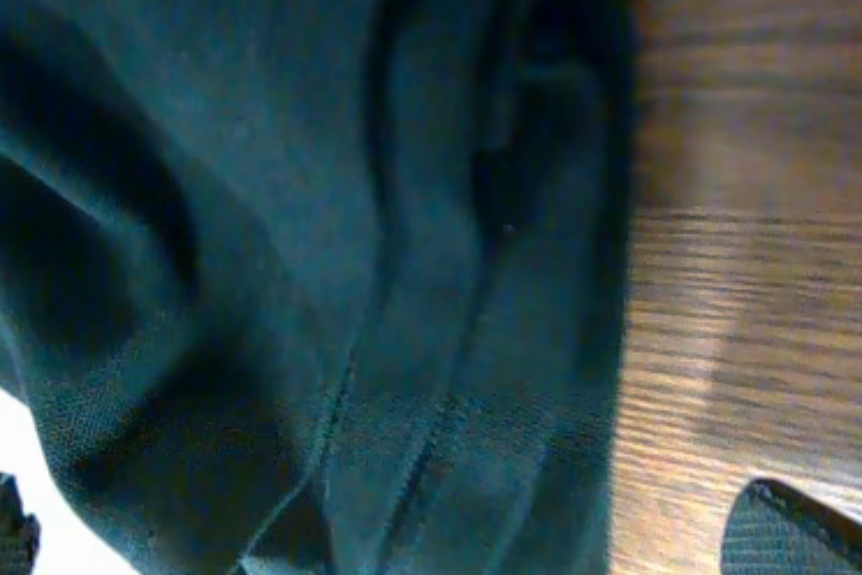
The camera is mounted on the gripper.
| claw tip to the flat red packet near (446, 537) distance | not visible |
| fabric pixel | (177, 126) |
